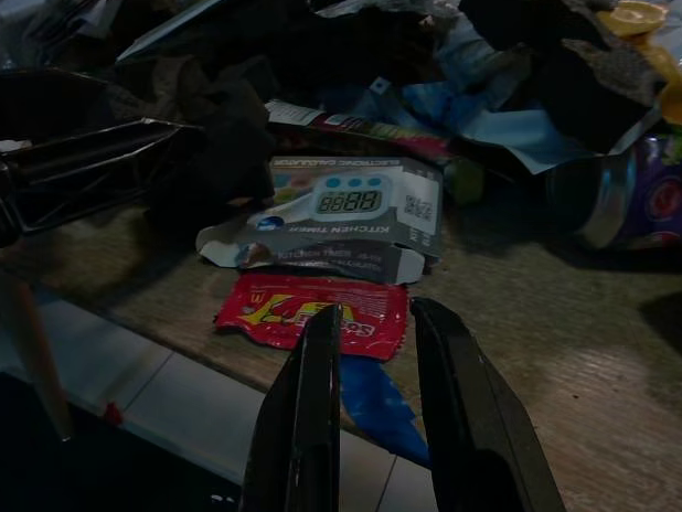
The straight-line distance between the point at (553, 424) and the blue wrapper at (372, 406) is 2.4 inches.
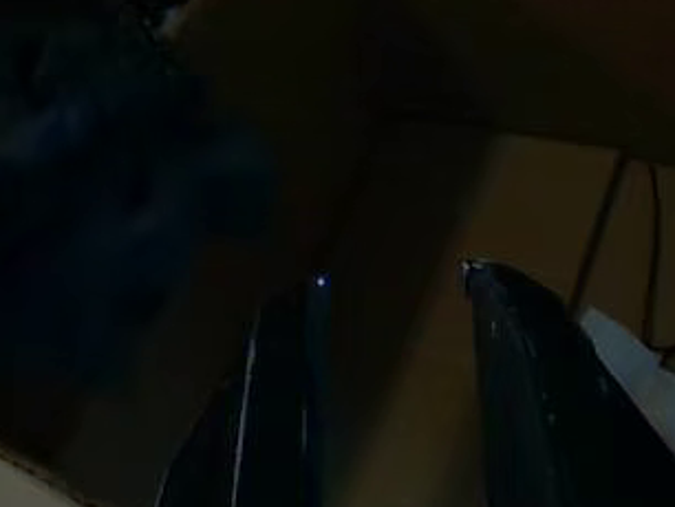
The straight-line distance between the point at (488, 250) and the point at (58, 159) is 12.2 inches.
